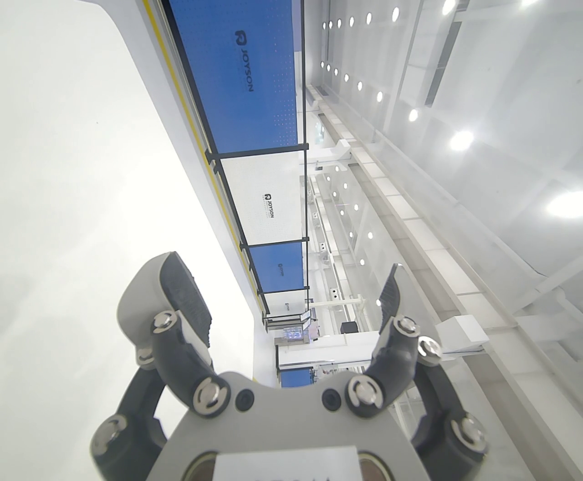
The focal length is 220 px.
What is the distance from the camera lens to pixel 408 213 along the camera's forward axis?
4156mm

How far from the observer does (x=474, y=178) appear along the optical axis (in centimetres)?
302.3

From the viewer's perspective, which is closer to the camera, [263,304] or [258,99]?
[258,99]

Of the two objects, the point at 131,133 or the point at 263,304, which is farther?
the point at 263,304

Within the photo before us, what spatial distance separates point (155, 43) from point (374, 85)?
5366 millimetres

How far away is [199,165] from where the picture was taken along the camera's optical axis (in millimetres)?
2023

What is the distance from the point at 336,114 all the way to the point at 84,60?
810.0 cm

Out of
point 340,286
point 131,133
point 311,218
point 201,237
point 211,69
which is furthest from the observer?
point 311,218

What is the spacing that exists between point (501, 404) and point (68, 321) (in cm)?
430.5

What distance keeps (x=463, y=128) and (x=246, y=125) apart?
3277 mm

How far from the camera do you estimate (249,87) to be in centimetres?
184.7

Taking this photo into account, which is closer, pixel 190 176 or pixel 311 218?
pixel 190 176

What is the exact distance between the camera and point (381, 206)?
493.7 cm

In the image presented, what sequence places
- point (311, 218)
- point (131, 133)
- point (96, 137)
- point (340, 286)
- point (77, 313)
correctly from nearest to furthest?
point (77, 313)
point (96, 137)
point (131, 133)
point (340, 286)
point (311, 218)

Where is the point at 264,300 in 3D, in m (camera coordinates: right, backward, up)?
(-0.422, -3.881, -0.878)

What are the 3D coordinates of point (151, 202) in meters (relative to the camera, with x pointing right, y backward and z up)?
(-0.218, -0.331, 0.082)

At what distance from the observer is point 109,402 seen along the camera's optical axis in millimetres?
223

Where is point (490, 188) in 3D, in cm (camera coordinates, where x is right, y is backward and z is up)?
(284.0, -282.1, 92.0)

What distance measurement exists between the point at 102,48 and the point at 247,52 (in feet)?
6.553

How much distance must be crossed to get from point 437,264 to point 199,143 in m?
3.862

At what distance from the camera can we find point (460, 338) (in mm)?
2681

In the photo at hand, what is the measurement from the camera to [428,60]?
3419 mm

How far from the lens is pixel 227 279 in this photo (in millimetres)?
667
